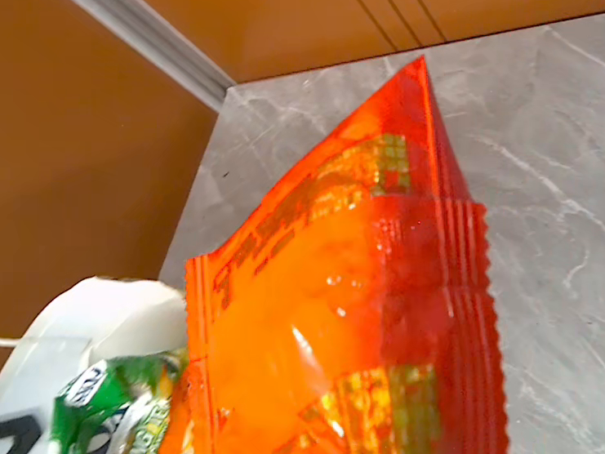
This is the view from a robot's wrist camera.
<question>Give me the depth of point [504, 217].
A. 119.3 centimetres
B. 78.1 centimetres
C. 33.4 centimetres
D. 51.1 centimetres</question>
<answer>D</answer>
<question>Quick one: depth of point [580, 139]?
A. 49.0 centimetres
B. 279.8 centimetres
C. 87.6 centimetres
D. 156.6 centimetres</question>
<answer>A</answer>
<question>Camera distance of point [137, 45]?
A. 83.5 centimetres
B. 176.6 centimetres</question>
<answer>A</answer>
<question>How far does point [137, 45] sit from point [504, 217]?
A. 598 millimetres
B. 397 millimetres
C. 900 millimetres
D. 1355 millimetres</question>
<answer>A</answer>
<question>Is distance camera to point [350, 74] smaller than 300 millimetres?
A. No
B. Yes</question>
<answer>A</answer>
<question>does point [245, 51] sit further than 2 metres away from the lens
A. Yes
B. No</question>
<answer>B</answer>
